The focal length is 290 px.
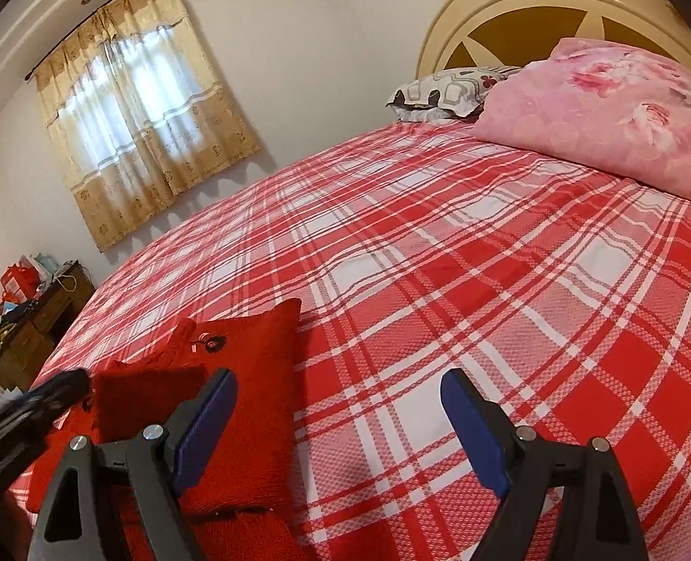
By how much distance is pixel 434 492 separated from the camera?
10.2 centimetres

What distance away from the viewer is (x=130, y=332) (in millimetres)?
396

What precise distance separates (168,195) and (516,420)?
2.142 meters

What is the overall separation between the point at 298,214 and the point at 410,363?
37.7 centimetres

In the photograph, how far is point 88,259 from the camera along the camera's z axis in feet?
5.697

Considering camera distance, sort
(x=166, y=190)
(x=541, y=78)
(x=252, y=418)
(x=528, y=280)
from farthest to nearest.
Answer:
(x=166, y=190) → (x=541, y=78) → (x=528, y=280) → (x=252, y=418)

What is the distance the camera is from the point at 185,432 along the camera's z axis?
0.066m

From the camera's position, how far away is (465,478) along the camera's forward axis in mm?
101

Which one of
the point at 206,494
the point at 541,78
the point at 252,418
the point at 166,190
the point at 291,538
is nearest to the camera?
the point at 291,538

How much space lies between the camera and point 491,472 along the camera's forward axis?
60mm

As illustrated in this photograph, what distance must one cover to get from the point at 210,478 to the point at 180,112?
6.963 ft

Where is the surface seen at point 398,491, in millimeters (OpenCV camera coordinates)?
(26, 98, 111)

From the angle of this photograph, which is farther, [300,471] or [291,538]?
[300,471]

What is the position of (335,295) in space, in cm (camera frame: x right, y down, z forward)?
(-0.9, 1.3, 26.6)

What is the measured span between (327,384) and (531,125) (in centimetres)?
49.3

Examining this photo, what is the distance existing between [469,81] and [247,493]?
0.947 meters

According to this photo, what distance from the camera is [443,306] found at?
0.203m

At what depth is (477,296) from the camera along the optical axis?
19.4 cm

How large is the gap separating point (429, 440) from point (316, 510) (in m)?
0.068

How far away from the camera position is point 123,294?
24.65 inches

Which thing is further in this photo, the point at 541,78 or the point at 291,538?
the point at 541,78

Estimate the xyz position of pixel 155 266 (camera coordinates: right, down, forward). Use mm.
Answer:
(-517, -42, 680)

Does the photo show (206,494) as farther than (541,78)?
No
